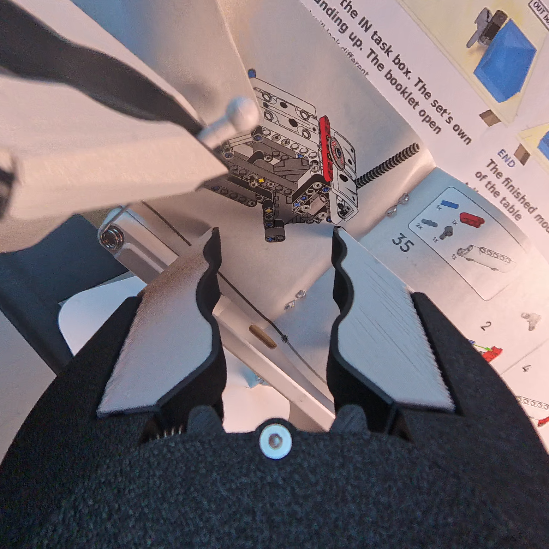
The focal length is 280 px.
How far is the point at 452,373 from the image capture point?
6.9 centimetres

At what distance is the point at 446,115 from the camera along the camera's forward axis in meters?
0.13

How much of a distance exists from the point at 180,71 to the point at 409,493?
6.17 inches

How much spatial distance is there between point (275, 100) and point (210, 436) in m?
0.14

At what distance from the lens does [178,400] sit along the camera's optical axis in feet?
0.22

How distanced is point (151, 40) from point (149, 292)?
0.389 ft

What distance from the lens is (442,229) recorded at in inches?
5.15

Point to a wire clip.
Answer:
[112, 237]

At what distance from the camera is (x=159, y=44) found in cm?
12.4

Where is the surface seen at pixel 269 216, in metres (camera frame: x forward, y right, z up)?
(0.146, -0.002, 0.031)

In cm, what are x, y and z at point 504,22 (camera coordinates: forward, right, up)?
(12.1, 10.5, 11.5)

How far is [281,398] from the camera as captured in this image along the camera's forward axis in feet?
1.13

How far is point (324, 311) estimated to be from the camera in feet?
0.48

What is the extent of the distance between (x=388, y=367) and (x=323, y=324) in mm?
77

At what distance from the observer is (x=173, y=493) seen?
48 mm

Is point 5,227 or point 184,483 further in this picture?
point 5,227
